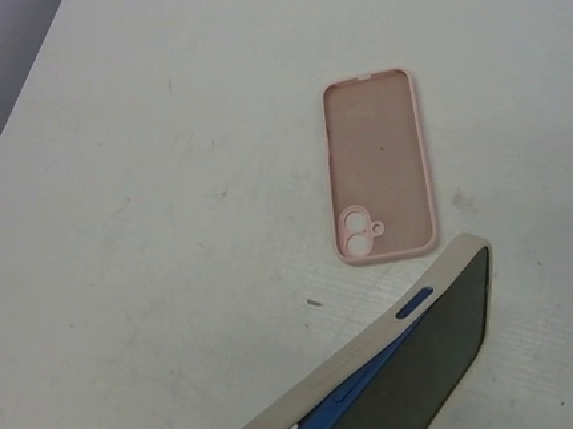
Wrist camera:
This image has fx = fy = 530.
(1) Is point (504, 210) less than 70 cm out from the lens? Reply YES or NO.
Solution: YES
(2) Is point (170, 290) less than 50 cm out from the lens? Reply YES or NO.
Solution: YES
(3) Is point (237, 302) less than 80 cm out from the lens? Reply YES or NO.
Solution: YES
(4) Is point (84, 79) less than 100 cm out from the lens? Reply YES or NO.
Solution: YES
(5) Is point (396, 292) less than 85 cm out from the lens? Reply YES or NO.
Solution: YES
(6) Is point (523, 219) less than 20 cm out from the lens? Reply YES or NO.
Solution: NO
